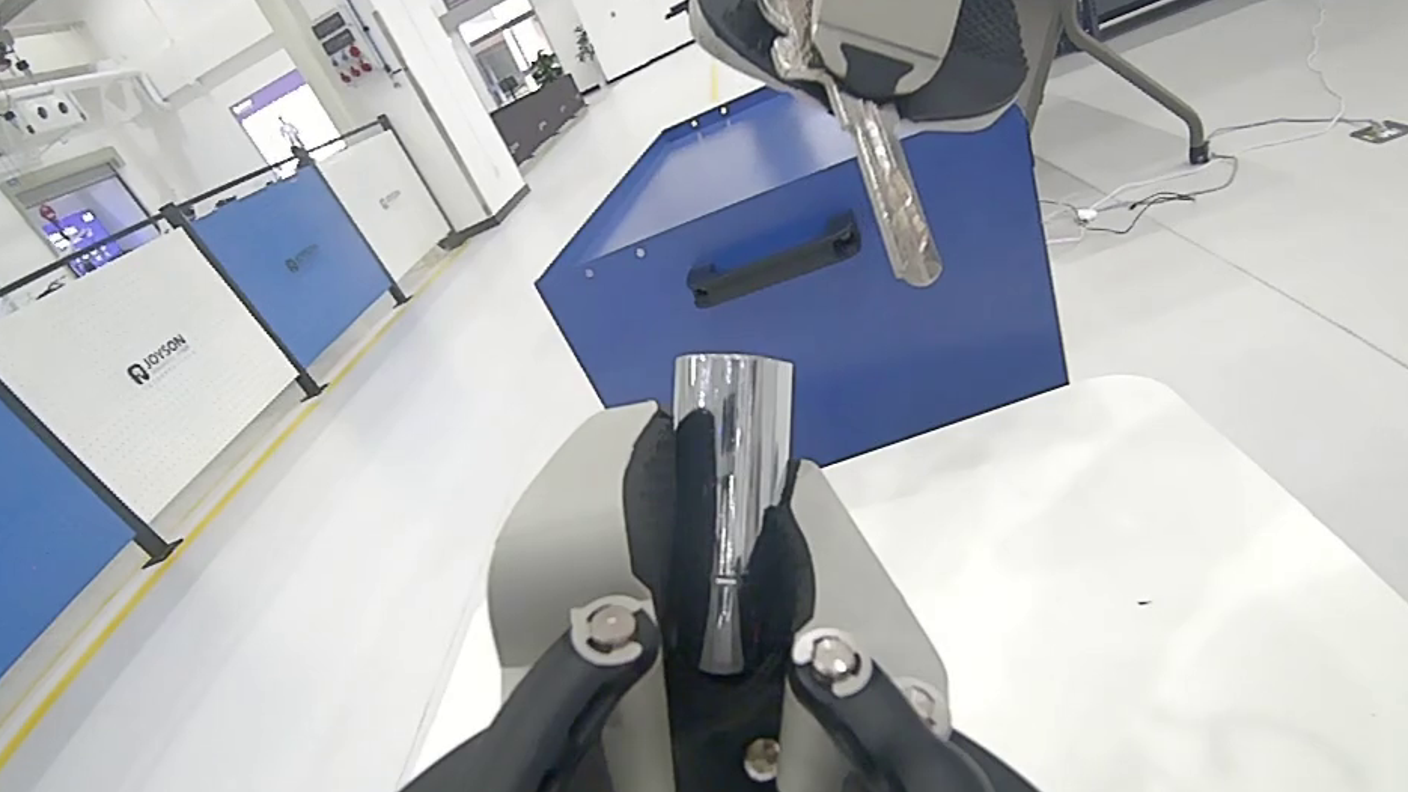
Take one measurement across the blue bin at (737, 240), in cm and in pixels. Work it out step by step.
Real span: about 41.0 cm
Edges: (553, 315), (1042, 236)
Apparent span = sqrt((1042 - 553)^2 + (315 - 236)^2) = 495 px
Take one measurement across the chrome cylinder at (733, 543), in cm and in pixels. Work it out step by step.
Real span: about 4.9 cm
Edges: (733, 354), (733, 673)
Apparent span = 673 - 354 = 319 px
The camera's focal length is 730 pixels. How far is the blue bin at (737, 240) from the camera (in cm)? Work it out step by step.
Distance from the camera = focal length * real span / apparent span = 730 * 41.0 / 495 = 60.5 cm
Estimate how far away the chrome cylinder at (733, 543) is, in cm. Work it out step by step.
Distance from the camera = focal length * real span / apparent span = 730 * 4.9 / 319 = 11.2 cm
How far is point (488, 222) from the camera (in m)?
6.162
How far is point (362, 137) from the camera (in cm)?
535.9
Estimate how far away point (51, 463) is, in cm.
276.2
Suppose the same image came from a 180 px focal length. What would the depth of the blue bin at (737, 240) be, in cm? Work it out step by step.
Distance from the camera = focal length * real span / apparent span = 180 * 41.0 / 495 = 14.9 cm
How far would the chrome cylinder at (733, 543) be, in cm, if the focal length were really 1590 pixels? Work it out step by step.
Distance from the camera = focal length * real span / apparent span = 1590 * 4.9 / 319 = 24.4 cm
